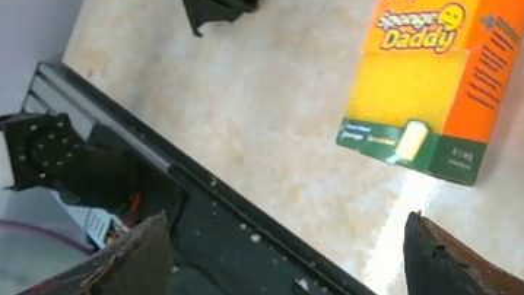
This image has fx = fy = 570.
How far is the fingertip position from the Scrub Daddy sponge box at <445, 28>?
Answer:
21.9 cm
